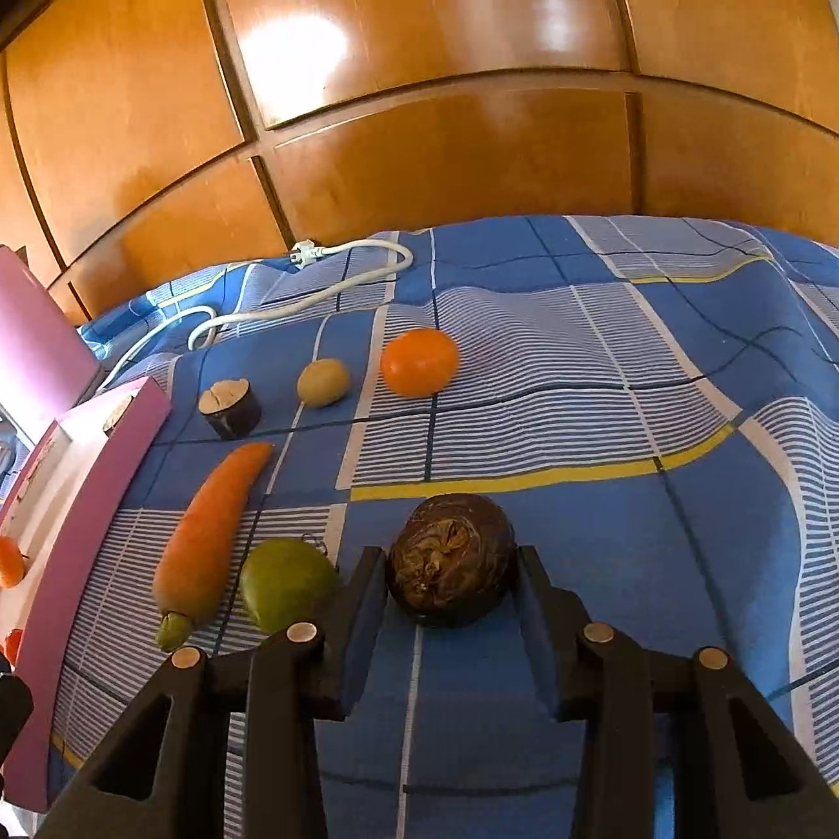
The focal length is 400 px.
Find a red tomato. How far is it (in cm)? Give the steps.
Pixel: (419, 362)
Edge pixels: (381, 363), (458, 363)
Size in the image = 458 - 381 = 77 px
Physical size ~ 3.7 cm
Distance = focal length * physical size / size in the image = 400 * 3.7 / 77 = 19.2 cm
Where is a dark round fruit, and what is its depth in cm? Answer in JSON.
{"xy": [451, 560], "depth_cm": 10.5}
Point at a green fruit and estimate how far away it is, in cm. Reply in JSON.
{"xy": [286, 575], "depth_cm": 11.3}
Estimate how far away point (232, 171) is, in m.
0.304
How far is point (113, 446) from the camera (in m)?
0.178
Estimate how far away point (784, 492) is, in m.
0.100
